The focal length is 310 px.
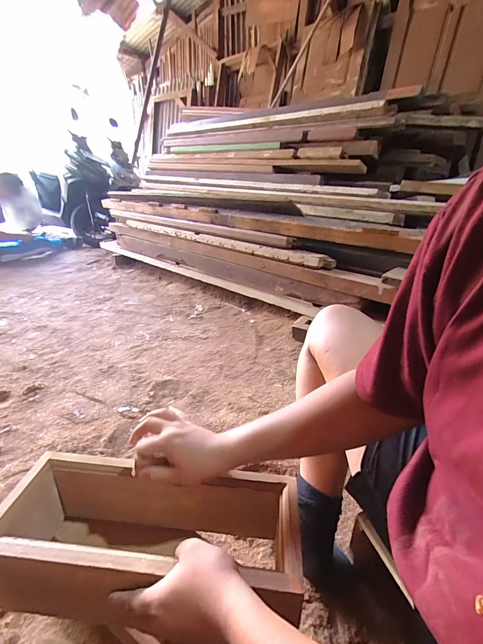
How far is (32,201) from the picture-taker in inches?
80.97

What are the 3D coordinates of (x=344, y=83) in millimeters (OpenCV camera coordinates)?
(635, -1467, 1888)

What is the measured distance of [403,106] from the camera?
1520mm

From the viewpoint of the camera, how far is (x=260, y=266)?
1.525 m

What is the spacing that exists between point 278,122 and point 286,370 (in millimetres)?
1608

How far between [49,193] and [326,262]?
192.5 centimetres

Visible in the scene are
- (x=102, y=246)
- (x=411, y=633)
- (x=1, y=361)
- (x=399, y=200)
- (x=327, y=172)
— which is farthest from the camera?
(x=102, y=246)

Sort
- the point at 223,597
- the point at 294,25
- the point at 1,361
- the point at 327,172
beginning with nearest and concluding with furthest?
the point at 223,597 → the point at 1,361 → the point at 327,172 → the point at 294,25

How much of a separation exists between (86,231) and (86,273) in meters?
0.443

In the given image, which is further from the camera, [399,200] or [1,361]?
[399,200]

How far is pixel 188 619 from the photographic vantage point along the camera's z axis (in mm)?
299

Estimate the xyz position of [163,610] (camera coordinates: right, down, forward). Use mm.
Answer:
(-78, 291, 309)

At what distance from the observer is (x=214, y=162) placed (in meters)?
2.185

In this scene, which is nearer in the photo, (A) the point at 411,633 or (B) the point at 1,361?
(A) the point at 411,633

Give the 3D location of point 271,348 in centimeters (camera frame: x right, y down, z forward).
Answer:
(13.0, 11.5, 131.9)

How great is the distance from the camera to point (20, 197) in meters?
1.966

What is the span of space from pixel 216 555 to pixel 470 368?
31.0 cm

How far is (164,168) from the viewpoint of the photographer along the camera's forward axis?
2349 mm

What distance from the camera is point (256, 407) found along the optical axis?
1002mm

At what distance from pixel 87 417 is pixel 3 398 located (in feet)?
0.977

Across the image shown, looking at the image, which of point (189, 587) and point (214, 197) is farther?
point (214, 197)

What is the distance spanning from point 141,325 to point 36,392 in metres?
0.594

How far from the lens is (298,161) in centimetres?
178.3
